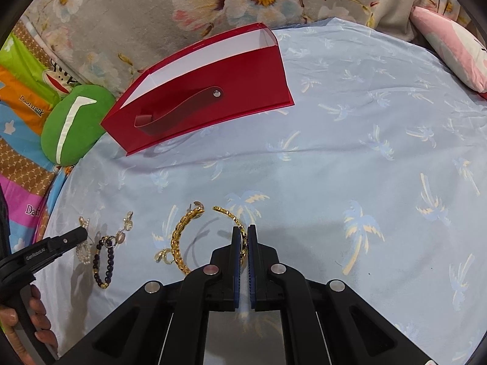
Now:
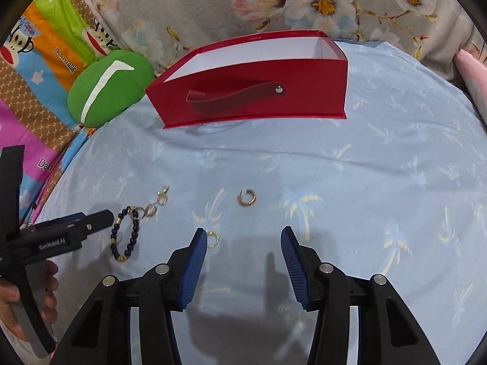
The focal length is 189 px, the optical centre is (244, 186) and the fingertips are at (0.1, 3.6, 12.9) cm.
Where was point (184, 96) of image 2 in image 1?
[133, 122]
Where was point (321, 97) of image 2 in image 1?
[261, 90]
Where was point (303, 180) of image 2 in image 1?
[248, 180]
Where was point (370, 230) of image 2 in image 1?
[328, 219]
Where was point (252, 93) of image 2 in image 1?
[192, 104]
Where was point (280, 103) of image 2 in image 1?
[224, 106]
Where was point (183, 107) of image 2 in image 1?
[137, 131]
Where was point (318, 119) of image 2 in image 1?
[265, 112]
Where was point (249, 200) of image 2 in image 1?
[196, 212]
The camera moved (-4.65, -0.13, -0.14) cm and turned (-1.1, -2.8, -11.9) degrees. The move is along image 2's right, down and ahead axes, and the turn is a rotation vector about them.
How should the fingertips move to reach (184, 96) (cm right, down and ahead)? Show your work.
In image 1: (133, 122)
Lens distortion: too large to triangulate
Depth by eye ≈ 27.1 cm
Right of the camera ≈ -9.8 cm
Down from the camera ≈ -14.6 cm
From the fingertips = (right, down, depth) - fingertips = (-9.8, -14.6, 27.1) - (0.1, 3.6, 12.9) = (-9.9, -18.2, 14.2) cm
Would closing now pinch that exact spot? no
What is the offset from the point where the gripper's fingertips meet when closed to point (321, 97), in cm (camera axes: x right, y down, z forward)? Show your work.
In image 1: (261, 90)
Lens distortion: too large to triangulate
Depth by eye ≈ 23.0 cm
Right of the camera ≈ 10.7 cm
Down from the camera ≈ -12.4 cm
From the fingertips = (right, down, depth) - fingertips = (10.7, -12.4, 23.0) - (0.1, 3.6, 12.9) = (10.6, -16.0, 10.1) cm
Would closing now pinch that exact spot? no
